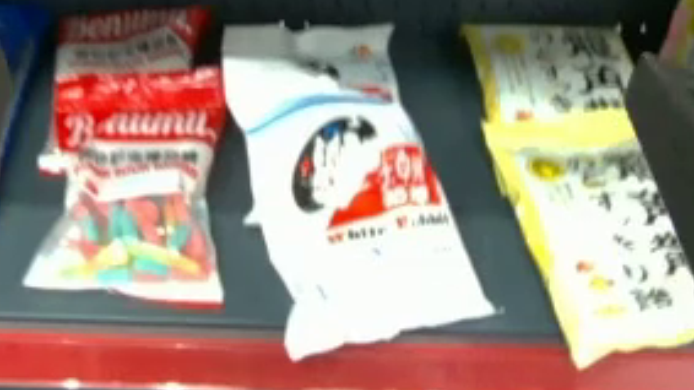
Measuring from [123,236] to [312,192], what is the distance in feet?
0.393

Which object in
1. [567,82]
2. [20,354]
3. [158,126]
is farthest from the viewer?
[567,82]

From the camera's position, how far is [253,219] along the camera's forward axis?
0.509 metres

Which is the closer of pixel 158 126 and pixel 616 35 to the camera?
pixel 158 126

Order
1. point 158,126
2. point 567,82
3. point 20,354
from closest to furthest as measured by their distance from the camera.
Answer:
point 20,354 < point 158,126 < point 567,82

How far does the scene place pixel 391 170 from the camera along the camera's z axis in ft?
1.636

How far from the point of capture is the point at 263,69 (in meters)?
0.512

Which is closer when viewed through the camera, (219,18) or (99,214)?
(99,214)

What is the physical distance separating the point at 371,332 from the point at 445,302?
0.048 meters

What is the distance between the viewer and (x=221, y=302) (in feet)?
1.599

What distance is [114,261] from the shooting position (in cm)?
48.1

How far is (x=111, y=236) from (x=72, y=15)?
220 mm

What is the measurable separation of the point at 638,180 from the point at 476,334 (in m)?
0.159

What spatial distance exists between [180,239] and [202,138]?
2.82 inches

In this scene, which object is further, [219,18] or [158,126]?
[219,18]

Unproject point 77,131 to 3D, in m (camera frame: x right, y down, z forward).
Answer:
(-0.181, -0.042, 0.524)

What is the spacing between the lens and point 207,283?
0.489 m

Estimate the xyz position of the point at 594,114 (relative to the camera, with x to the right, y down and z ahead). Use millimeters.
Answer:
(175, -59, 588)

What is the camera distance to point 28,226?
504 mm

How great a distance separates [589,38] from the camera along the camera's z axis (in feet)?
2.082

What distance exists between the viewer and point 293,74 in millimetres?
515

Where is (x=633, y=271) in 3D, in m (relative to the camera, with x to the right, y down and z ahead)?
(0.172, 0.044, 0.513)

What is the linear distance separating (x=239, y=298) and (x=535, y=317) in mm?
178
